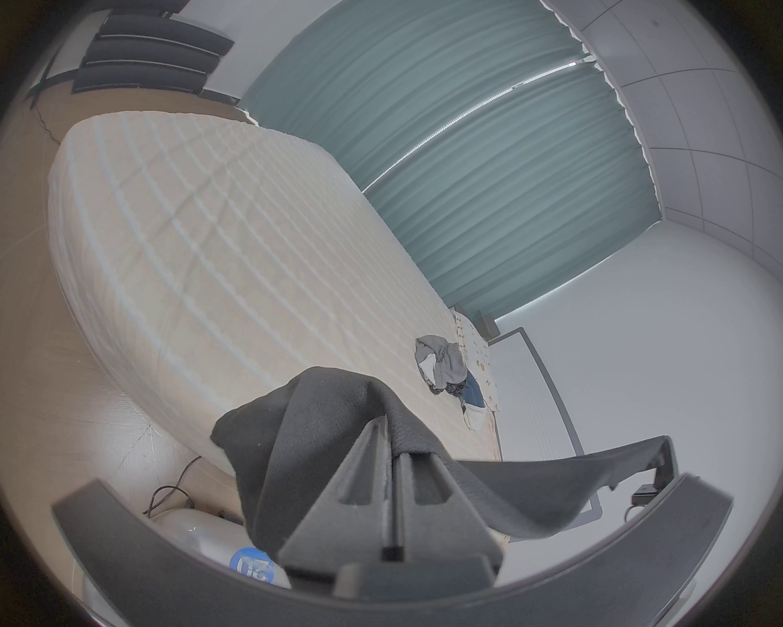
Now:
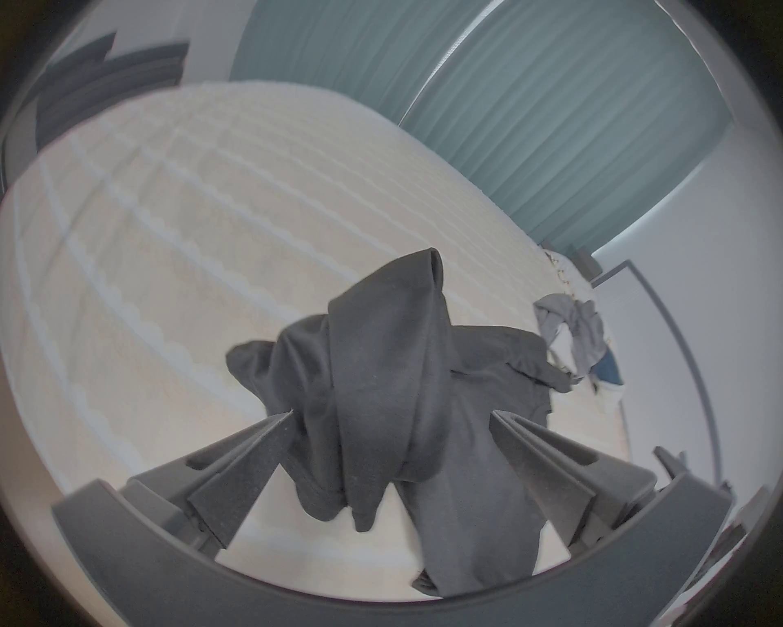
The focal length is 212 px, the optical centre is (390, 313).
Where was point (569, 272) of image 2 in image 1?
[467, 329]
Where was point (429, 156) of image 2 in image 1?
[376, 225]
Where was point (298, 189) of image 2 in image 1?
[292, 243]
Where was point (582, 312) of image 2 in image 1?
[448, 349]
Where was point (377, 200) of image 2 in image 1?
[329, 257]
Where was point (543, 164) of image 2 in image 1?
[466, 245]
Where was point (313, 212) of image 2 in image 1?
[297, 258]
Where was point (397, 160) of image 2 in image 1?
[350, 228]
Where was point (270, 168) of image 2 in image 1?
[280, 225]
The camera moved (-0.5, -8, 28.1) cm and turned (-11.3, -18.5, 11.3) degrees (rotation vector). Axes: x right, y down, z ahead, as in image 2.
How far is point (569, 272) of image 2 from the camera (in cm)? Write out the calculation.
In image 1: (467, 329)
Lens distortion: too large to triangulate
Depth ≈ 93.6 cm
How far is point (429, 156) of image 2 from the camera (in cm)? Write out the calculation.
In image 1: (376, 225)
Lens distortion: too large to triangulate
Depth ≈ 78.1 cm
